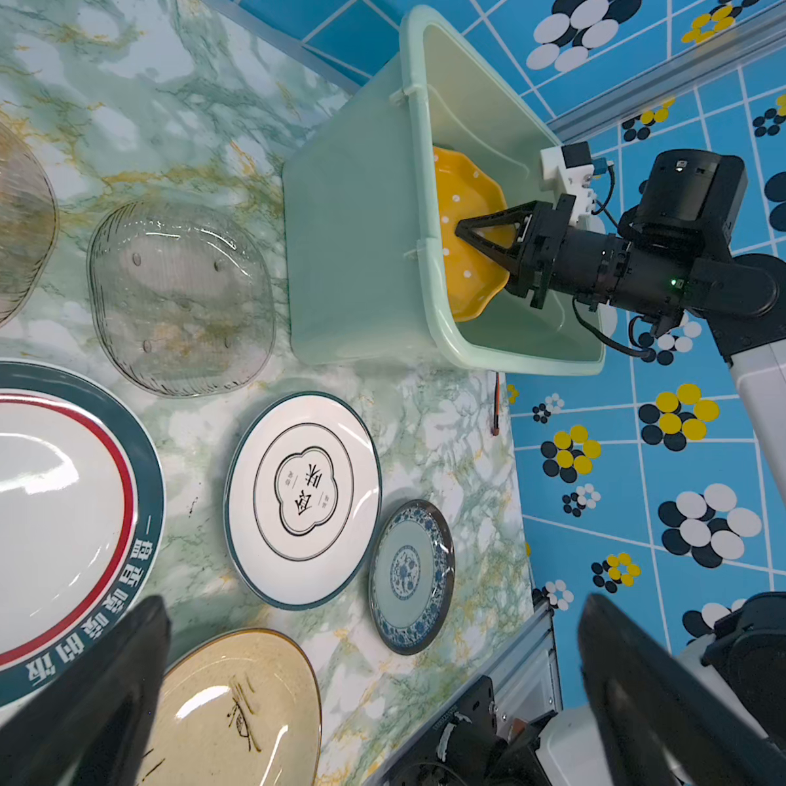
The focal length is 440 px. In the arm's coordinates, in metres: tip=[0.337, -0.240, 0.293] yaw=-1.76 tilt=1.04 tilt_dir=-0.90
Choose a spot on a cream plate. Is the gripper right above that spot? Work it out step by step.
Cream plate: at (237, 727)
Going straight down, the gripper lands at: (38, 533)
Offset right in the picture ≈ 0.151 m
Offset up in the picture ≈ -0.145 m
Picture right, in the arm's axes = (cos(yaw), sin(yaw)) = (cos(-1.76), sin(-1.76)) = (-0.188, -0.982)
Picture up, in the arm's axes = (-sin(yaw), cos(yaw)) = (0.982, -0.188)
Move = offset right × picture right + offset up × picture up = 0.151 × (-0.188, -0.982) + (-0.145) × (0.982, -0.188) = (-0.171, -0.121) m
Target = tip + move = (0.337, -0.240) + (-0.171, -0.121) = (0.166, -0.361) m
Length of the move = √((-0.171)² + (-0.121)²) = 0.209 m
Lined up (within 0.02 m)? 0.209 ≥ 0.02, so no
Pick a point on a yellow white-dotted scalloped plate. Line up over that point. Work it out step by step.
Yellow white-dotted scalloped plate: at (469, 192)
Going straight down, the gripper lands at: (38, 533)
Offset right in the picture ≈ 0.293 m
Offset up in the picture ≈ 0.304 m
Picture right, in the arm's axes = (cos(yaw), sin(yaw)) = (cos(-1.76), sin(-1.76)) = (-0.188, -0.982)
Picture up, in the arm's axes = (-sin(yaw), cos(yaw)) = (0.982, -0.188)
Move = offset right × picture right + offset up × picture up = 0.293 × (-0.188, -0.982) + 0.304 × (0.982, -0.188) = (0.243, -0.345) m
Target = tip + move = (0.337, -0.240) + (0.243, -0.345) = (0.580, -0.585) m
Length of the move = √(0.243² + (-0.345)²) = 0.422 m
Lined up before the move (within 0.02 m)? 0.422 ≥ 0.02, so no
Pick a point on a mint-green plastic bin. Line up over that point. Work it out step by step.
Mint-green plastic bin: at (368, 296)
Going straight down, the gripper lands at: (38, 533)
Offset right in the picture ≈ 0.155 m
Offset up in the picture ≈ 0.158 m
Picture right, in the arm's axes = (cos(yaw), sin(yaw)) = (cos(-1.76), sin(-1.76)) = (-0.188, -0.982)
Picture up, in the arm's axes = (-sin(yaw), cos(yaw)) = (0.982, -0.188)
Move = offset right × picture right + offset up × picture up = 0.155 × (-0.188, -0.982) + 0.158 × (0.982, -0.188) = (0.126, -0.182) m
Target = tip + move = (0.337, -0.240) + (0.126, -0.182) = (0.463, -0.422) m
Length of the move = √(0.126² + (-0.182)²) = 0.221 m
Lined up before the move (within 0.02 m)? 0.221 ≥ 0.02, so no
